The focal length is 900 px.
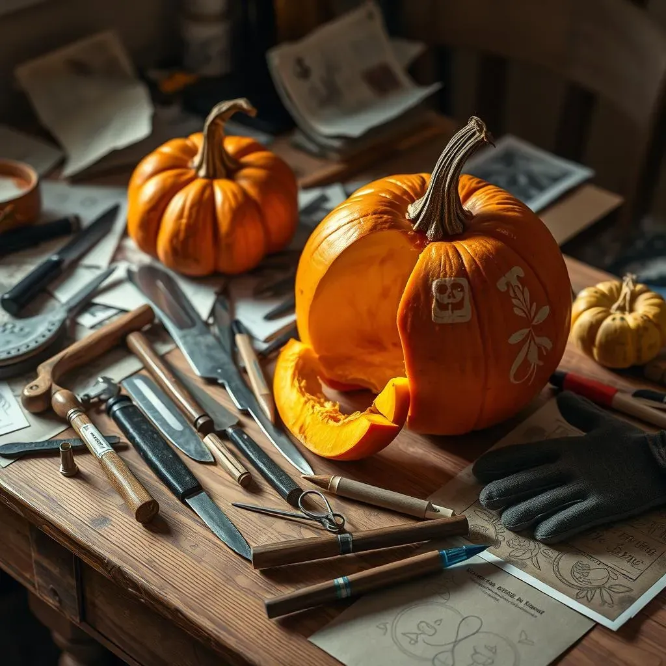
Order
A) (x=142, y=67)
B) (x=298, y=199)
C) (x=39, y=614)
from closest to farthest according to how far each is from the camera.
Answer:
1. (x=39, y=614)
2. (x=298, y=199)
3. (x=142, y=67)

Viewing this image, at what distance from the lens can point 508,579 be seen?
0.88 metres

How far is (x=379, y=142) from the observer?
5.32ft

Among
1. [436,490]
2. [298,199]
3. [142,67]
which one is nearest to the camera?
[436,490]

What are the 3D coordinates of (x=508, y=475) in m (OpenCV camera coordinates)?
(0.19, 0.15, 0.98)

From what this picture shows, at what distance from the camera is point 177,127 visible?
1645 millimetres

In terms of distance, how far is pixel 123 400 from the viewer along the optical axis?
3.50 ft

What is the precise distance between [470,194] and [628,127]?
1.32m

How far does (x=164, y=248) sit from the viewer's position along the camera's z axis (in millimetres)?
1268

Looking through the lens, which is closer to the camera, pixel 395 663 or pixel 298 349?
pixel 395 663

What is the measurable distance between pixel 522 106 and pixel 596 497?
1.66 metres

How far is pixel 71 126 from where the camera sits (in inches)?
62.3

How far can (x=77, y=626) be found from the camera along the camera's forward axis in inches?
44.5

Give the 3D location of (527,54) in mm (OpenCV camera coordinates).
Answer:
(406, -581, 1878)

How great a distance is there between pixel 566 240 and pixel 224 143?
1.84 ft

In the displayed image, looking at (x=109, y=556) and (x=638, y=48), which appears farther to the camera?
(x=638, y=48)

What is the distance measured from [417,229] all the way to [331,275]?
11 centimetres

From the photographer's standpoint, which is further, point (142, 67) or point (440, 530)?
point (142, 67)

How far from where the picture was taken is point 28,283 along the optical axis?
4.04ft

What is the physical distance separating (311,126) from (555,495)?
902mm

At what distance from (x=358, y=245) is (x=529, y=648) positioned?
17.7 inches

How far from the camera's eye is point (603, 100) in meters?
2.25

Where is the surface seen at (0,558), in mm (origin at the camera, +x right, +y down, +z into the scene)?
(-403, 273, 1091)
